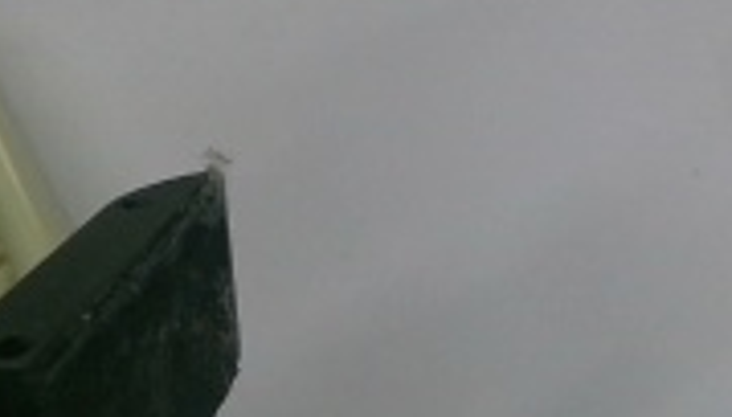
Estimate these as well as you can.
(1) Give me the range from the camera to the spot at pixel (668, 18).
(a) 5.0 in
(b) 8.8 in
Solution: b
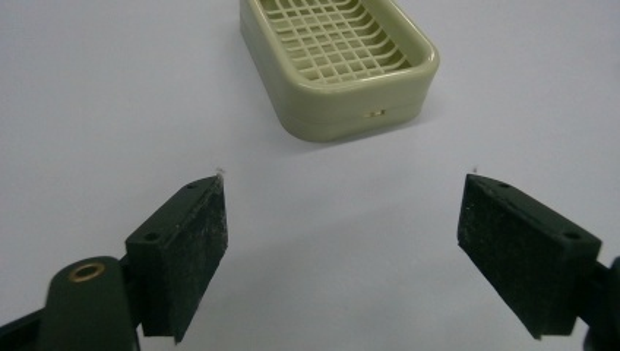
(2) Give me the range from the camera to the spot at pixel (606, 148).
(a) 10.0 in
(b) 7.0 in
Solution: b
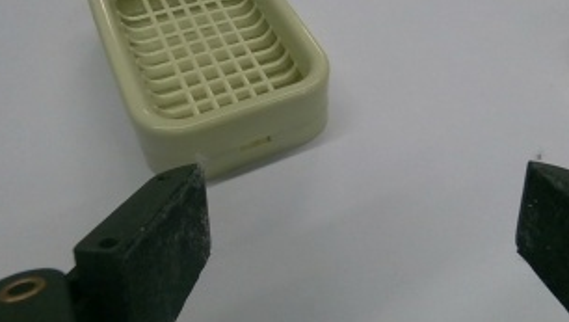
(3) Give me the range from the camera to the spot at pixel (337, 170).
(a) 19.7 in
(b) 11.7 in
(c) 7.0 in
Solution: c
